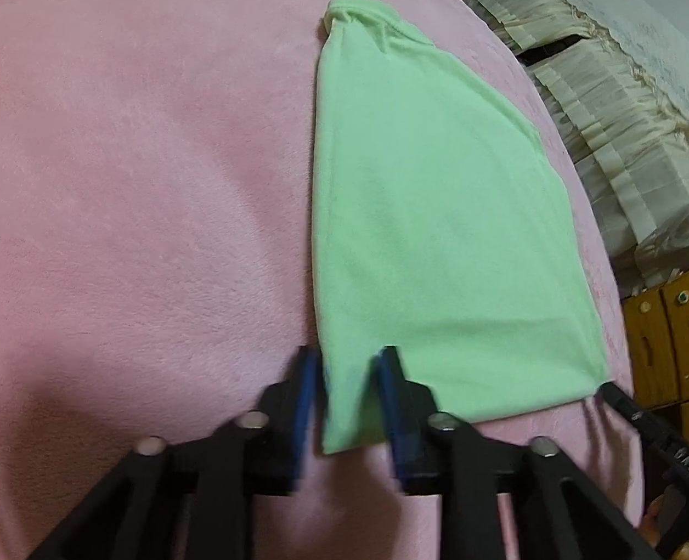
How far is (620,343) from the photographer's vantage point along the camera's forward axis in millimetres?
295

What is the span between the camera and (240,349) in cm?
10.6

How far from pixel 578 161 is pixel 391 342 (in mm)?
1014

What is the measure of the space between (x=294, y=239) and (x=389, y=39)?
8.16 inches

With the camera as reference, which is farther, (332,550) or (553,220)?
(553,220)

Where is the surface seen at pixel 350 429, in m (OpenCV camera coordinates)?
(0.002, 0.054, 0.113)

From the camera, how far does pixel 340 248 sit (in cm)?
13.7

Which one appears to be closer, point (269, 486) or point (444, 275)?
point (269, 486)

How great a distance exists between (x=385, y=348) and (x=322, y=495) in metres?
0.06

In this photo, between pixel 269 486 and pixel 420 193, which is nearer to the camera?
pixel 269 486

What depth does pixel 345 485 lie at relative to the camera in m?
0.11

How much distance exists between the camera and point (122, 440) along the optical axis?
0.08 metres

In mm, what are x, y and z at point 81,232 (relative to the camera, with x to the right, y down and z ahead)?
(-90, -16, 89)

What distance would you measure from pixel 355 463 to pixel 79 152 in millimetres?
161

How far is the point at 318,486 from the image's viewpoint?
0.336 feet

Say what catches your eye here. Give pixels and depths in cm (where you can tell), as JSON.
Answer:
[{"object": "light green garment", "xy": [430, 228], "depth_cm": 16.6}, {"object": "wooden cabinet", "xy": [673, 333]}, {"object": "pink blanket", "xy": [96, 174], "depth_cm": 9.7}]

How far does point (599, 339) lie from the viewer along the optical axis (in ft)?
0.79

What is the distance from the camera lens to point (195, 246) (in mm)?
110
